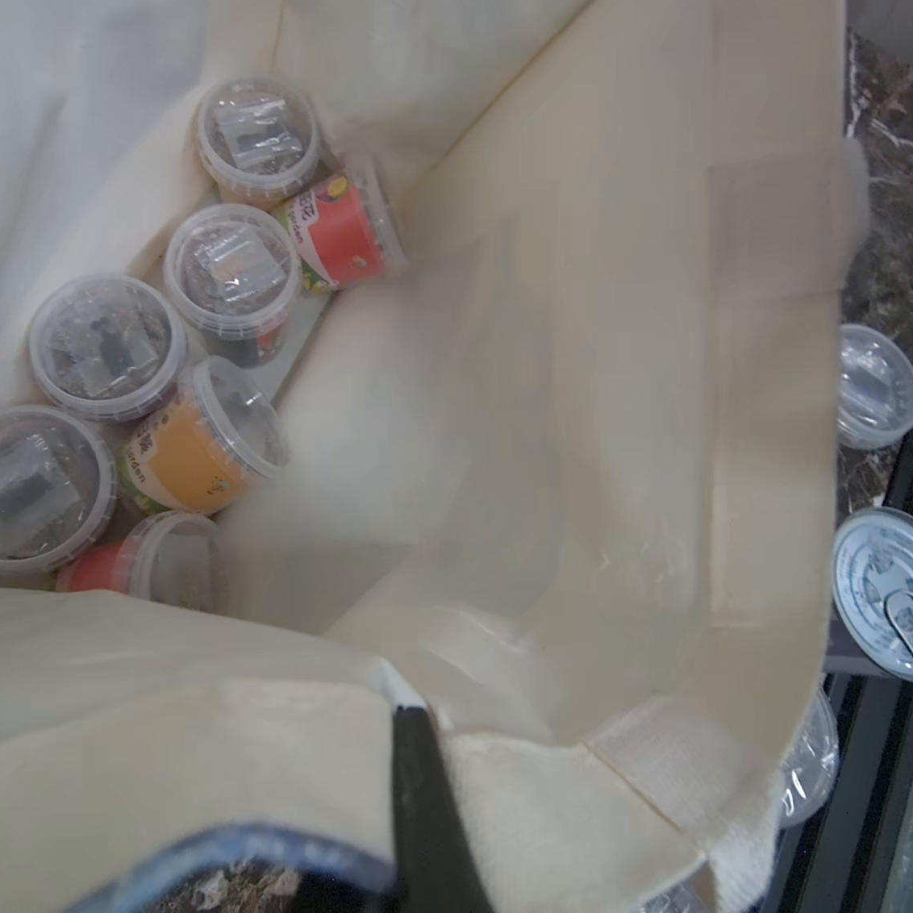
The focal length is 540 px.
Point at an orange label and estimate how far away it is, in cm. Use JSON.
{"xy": [179, 471], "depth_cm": 24.3}
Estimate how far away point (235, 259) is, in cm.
28.0
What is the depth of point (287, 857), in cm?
6.5
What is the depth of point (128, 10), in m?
0.21
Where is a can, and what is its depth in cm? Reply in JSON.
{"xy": [900, 585], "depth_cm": 26.0}
